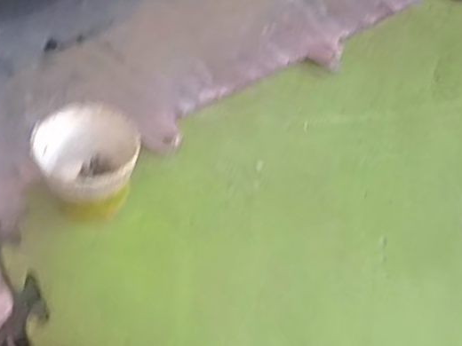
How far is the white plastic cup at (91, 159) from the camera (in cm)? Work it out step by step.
Edges: (85, 103), (85, 217)
Real span ≈ 11.1 cm
Span in pixels = 217 − 103 = 114 px
Focal length ≈ 580 px
Distance from the camera = focal length × real span / span in pixels = 580 × 11.1 / 114 = 56.5 cm
